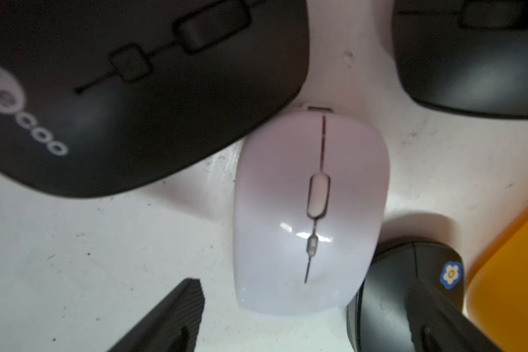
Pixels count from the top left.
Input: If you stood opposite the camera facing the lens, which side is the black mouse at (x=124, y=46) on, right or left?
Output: right
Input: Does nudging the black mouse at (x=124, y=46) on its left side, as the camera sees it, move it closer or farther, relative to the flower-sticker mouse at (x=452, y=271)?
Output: closer
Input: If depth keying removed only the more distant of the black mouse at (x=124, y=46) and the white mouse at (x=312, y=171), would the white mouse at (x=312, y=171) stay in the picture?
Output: no
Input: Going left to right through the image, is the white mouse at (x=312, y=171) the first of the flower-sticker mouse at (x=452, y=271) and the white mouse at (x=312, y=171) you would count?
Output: yes
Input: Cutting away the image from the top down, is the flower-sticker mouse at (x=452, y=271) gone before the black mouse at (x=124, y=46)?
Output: no
